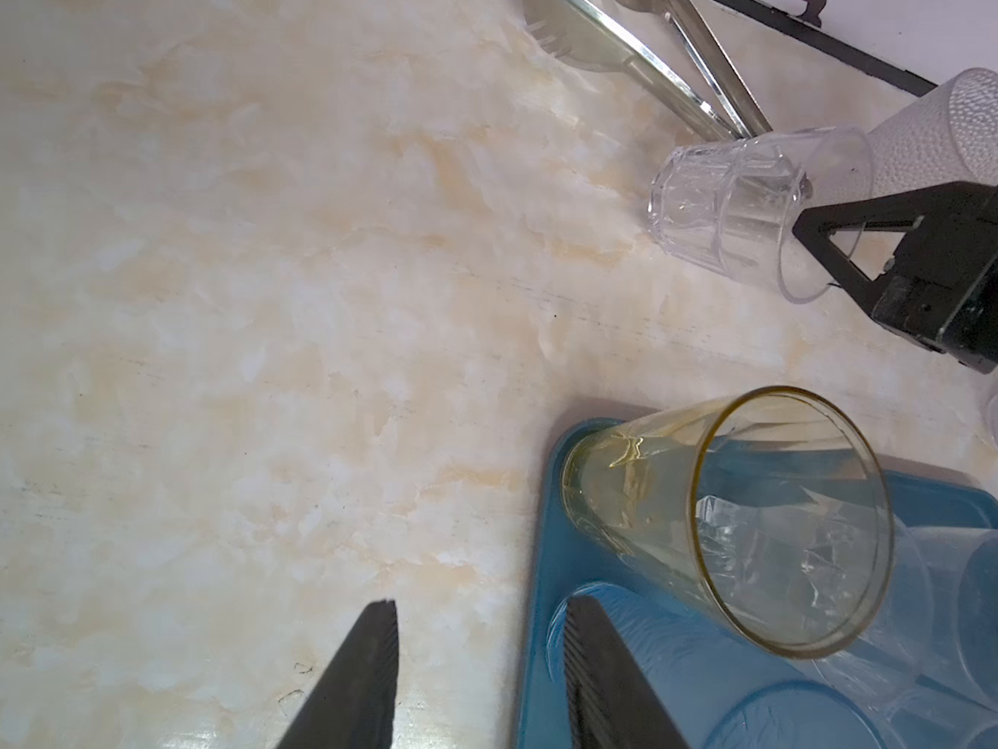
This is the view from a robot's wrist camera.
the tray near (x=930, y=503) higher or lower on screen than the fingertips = higher
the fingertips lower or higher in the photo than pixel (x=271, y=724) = higher
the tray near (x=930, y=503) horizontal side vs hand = right
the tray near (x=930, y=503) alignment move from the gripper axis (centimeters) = 33.1 right; 16.8 down
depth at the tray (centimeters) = 36.1
